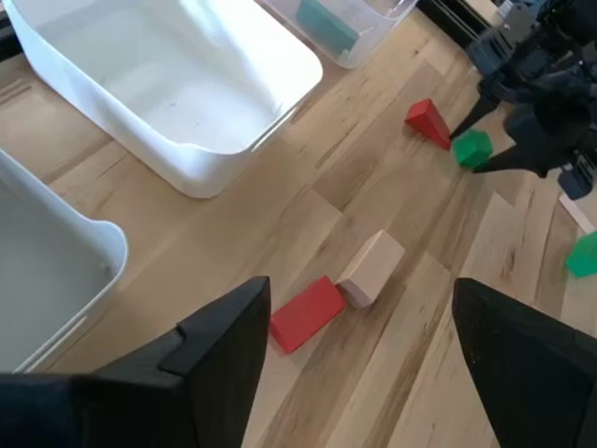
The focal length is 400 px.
> Identify the one closer to the camera: point (214, 397) or point (434, 167).
point (214, 397)
> Out of point (96, 28) and point (571, 24), which one is the farther away?
point (571, 24)
> From the camera's point of view, is point (18, 117) more than 45cm away? Yes or no?
No.
> Need the farther of point (200, 400) and point (41, 325) from the camera.
point (41, 325)
> What's the as-the-crow-flies distance from point (571, 24) to point (200, 400)? Report lengths in cm. Just the number.
63
